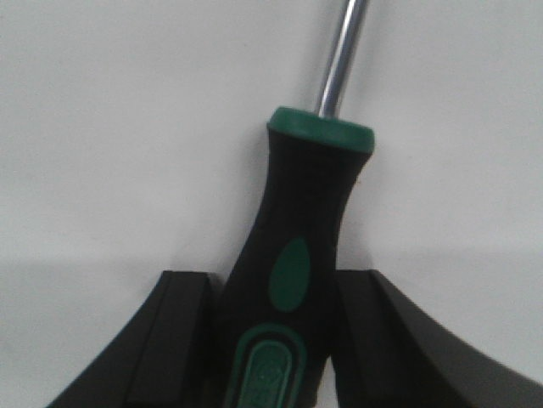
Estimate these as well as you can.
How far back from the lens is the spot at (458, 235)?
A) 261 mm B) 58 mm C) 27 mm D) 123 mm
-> D)
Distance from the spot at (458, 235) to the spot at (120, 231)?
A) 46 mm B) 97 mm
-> B)
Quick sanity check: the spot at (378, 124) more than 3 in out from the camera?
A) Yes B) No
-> A)
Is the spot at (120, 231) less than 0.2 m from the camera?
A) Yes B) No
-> A)
